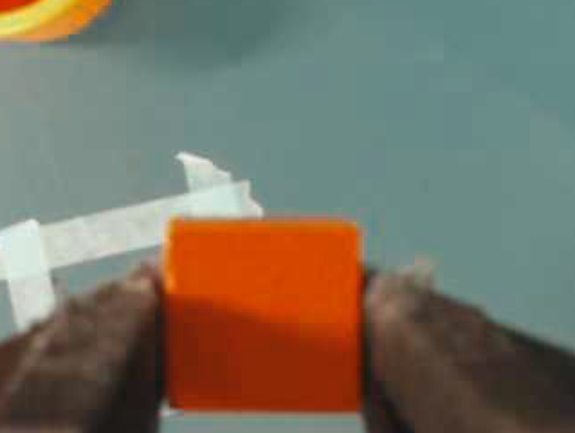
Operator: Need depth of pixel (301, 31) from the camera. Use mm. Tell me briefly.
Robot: The distance from the camera to pixel (301, 31) is 260 millimetres.
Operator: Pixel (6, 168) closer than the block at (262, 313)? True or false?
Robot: false
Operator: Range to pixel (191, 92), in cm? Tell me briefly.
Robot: Pixel (191, 92) lies at roughly 26.0 centimetres from the camera.
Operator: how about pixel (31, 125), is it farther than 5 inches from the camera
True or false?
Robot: true
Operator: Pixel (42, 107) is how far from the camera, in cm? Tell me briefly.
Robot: The estimated depth of pixel (42, 107) from the camera is 26.0 centimetres.
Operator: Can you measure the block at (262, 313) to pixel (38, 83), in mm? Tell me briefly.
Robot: distance from the block at (262, 313) to pixel (38, 83) is roughly 140 millimetres
